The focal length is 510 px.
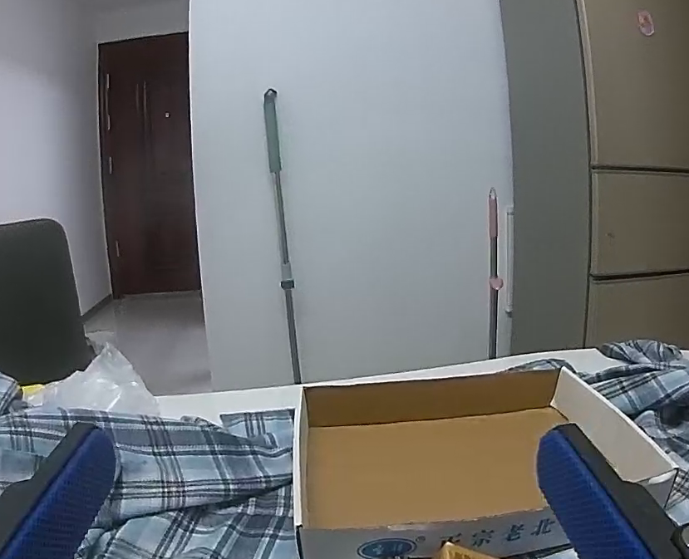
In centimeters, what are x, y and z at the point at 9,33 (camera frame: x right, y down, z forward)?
(-187.0, -139.2, 217.4)

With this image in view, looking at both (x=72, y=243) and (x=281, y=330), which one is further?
(x=72, y=243)

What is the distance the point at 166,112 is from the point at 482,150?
3062mm

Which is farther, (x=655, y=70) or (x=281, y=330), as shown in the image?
(x=281, y=330)

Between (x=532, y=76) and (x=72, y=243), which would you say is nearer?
(x=532, y=76)

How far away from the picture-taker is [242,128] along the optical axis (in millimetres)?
1397

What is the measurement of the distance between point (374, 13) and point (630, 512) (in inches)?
60.59

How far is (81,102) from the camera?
3388 mm

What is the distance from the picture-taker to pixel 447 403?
0.431 meters

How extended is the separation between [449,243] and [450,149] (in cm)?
28.4

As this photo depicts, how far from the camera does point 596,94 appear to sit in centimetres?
98.9

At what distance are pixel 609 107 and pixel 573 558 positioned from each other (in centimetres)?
103.8

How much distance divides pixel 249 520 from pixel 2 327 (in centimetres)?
84.0

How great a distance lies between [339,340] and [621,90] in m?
1.054

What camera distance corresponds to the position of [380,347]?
1563mm

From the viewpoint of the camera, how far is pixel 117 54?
3623 millimetres

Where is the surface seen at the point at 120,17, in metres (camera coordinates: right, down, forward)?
(-1.832, -2.181, 3.537)

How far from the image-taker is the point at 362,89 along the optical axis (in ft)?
4.641

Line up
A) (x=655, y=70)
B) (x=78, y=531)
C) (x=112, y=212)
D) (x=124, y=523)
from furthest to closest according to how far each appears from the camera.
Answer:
(x=112, y=212)
(x=655, y=70)
(x=124, y=523)
(x=78, y=531)

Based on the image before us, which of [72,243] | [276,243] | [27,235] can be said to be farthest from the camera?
[72,243]

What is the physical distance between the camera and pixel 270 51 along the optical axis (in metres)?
1.363

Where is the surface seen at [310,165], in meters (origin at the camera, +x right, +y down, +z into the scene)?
(-0.097, -0.326, 1.441)

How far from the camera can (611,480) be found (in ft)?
0.283
